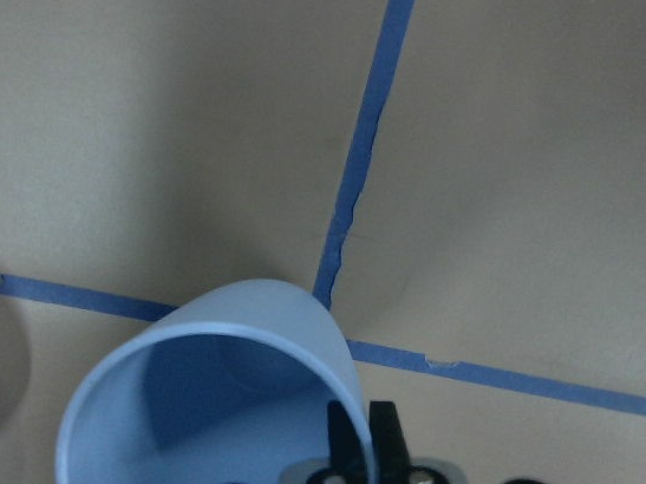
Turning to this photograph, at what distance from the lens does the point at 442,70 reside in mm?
219

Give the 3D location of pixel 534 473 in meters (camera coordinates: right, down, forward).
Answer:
(0.106, 0.116, 0.275)

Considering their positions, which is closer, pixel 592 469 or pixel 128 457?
pixel 128 457

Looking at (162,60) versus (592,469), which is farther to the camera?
(592,469)

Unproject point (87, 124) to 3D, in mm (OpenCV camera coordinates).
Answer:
(-94, -47, 218)

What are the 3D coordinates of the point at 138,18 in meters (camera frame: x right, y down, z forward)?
(-0.070, -0.086, 0.209)

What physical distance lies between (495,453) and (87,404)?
20.3cm

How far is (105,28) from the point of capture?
209mm

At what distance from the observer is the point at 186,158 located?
224 millimetres

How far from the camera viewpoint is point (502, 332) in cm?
25.3

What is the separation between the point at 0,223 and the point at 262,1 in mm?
141

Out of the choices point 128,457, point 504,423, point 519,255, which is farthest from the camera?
point 504,423

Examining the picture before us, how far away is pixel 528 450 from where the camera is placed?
0.889ft

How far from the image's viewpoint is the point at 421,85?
220 millimetres

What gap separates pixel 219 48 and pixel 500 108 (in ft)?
0.379

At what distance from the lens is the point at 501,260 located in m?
0.243

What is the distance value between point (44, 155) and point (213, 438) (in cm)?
13.1

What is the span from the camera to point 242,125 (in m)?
0.221

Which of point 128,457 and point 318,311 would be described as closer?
point 128,457

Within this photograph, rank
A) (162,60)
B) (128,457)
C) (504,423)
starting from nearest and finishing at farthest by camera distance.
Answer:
1. (128,457)
2. (162,60)
3. (504,423)

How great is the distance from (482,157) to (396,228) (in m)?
0.046

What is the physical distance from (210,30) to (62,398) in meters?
0.176

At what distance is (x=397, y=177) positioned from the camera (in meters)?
0.230
